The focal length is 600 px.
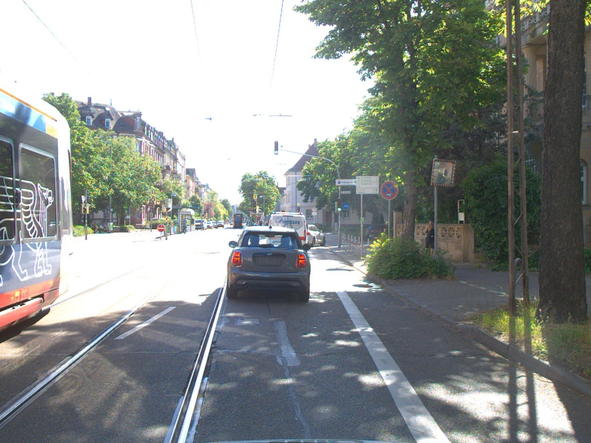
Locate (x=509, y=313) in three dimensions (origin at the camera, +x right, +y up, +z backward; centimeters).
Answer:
(332, -137, -935)

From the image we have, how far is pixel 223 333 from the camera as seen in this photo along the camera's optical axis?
27.2 feet

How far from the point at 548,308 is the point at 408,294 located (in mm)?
5837

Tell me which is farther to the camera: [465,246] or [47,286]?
[465,246]

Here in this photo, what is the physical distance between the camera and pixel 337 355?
7.10m

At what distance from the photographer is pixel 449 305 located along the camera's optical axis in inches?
463

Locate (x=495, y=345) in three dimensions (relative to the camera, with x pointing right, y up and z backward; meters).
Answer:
(2.74, -1.62, -8.21)

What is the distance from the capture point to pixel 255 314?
32.5 ft

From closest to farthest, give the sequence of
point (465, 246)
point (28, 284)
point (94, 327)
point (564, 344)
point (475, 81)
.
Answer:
point (564, 344), point (28, 284), point (94, 327), point (475, 81), point (465, 246)

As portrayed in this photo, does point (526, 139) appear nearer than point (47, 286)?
No

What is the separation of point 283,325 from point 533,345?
11.5ft

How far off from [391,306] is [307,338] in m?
4.08

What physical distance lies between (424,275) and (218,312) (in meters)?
8.21

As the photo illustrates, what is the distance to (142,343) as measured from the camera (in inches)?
292

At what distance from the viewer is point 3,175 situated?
7.19 metres

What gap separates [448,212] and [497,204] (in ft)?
29.4

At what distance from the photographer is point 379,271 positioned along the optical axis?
710 inches

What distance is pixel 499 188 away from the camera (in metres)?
19.0

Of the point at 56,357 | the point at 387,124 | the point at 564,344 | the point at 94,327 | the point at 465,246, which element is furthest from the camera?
the point at 465,246

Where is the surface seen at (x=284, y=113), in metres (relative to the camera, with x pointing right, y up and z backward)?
(-0.73, 7.17, -41.61)

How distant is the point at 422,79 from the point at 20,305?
38.1 feet

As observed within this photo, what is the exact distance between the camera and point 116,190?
7687 centimetres

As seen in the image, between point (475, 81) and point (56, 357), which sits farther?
point (475, 81)
